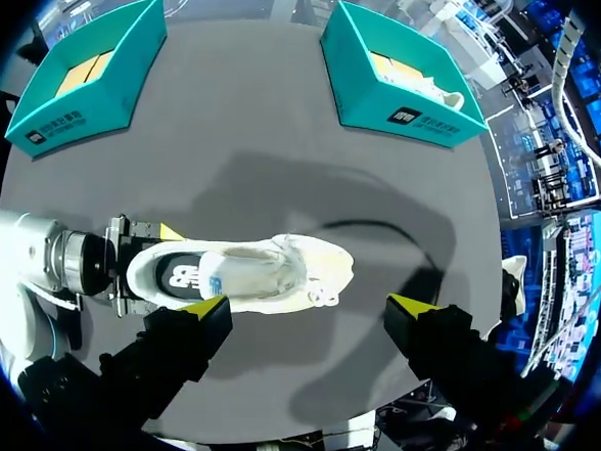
Q: How far off is the spot at [324, 253] from whoever took this picture?
[a] 17 cm
[b] 29 cm
[c] 48 cm
A: b
Q: Distance, the spot at [259, 171] to the spot at [420, 264]?
[a] 53 cm
[b] 36 cm
[c] 24 cm
A: b
Q: Which is farther away in this picture, the spot at [391, 218] or the spot at [281, 276]?
[a] the spot at [391, 218]
[b] the spot at [281, 276]
A: a
Q: What's the length of the vector from the spot at [324, 253] to the spot at [443, 262]?
[a] 16 cm
[b] 63 cm
[c] 123 cm
[d] 32 cm
A: d
Q: What's the depth to the spot at [443, 262]?
[a] 41 cm
[b] 21 cm
[c] 82 cm
A: a
Q: camera to the spot at [259, 171] distance pls
[a] 33 cm
[b] 67 cm
A: a
